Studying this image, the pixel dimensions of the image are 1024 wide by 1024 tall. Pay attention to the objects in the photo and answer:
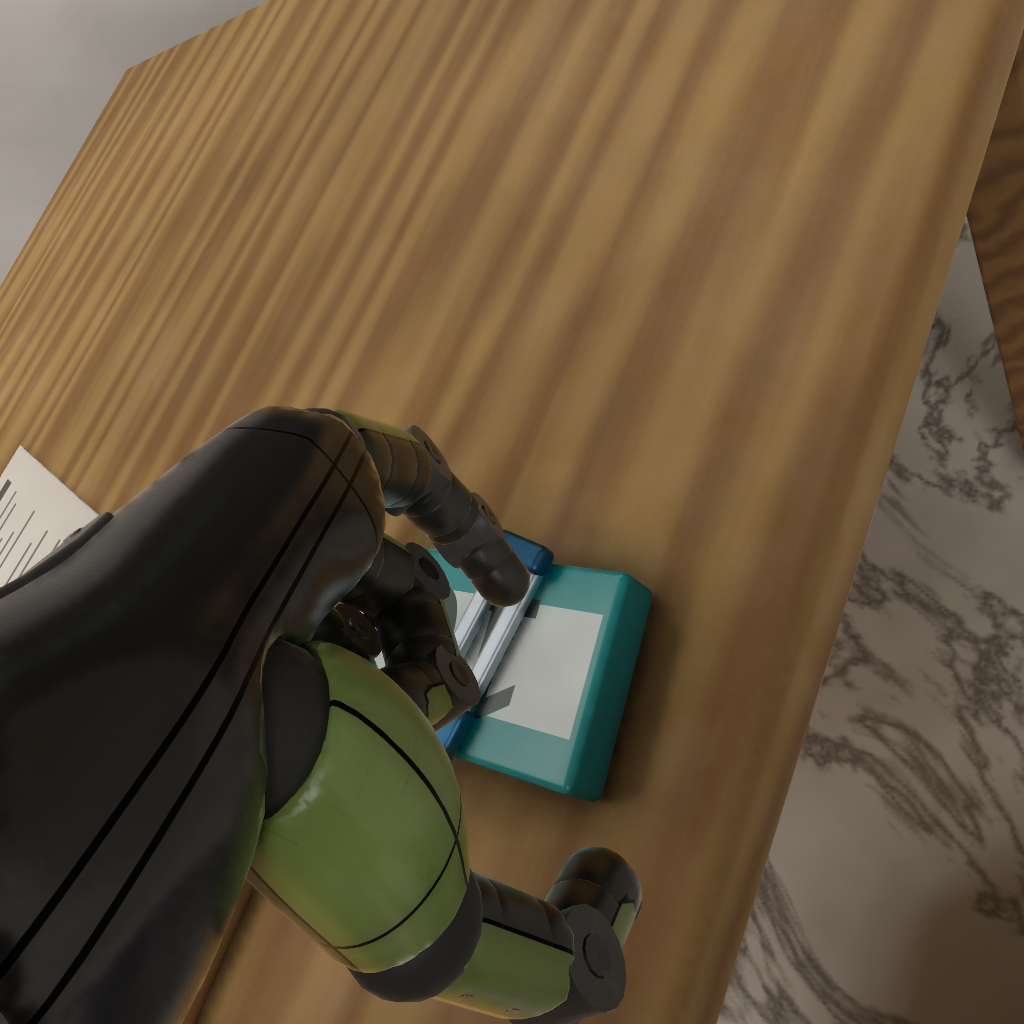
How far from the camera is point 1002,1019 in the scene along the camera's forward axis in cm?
73.8

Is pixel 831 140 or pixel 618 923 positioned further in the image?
pixel 831 140

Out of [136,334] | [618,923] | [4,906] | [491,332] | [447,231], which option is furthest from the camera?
[136,334]

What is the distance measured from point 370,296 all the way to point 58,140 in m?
1.049

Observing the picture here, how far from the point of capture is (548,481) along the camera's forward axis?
1.112 ft

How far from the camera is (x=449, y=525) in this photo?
0.635 feet

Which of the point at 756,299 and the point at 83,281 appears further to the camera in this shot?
the point at 83,281

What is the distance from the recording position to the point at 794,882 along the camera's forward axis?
0.880m

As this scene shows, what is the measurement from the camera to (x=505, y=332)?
393 millimetres

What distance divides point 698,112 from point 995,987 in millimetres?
814

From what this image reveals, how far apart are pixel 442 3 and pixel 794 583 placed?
1.704 feet

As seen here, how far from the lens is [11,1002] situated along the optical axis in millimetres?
61

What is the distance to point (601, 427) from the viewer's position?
33.4 cm

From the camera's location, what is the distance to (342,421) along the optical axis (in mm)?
139

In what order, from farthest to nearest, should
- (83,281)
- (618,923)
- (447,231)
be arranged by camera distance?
(83,281), (447,231), (618,923)

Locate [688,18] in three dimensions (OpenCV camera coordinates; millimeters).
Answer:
(89, -249, 408)

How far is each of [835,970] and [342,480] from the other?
91.7 centimetres

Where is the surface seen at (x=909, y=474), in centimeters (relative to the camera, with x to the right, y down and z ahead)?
(48.3, -4.6, 98.3)

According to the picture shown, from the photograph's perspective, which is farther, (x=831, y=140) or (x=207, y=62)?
(x=207, y=62)

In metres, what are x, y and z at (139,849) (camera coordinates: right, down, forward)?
(-0.032, 0.029, 0.071)

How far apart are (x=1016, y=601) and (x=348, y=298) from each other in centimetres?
77.3

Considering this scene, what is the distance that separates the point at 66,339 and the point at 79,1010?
814 mm

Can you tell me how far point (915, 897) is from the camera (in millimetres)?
812
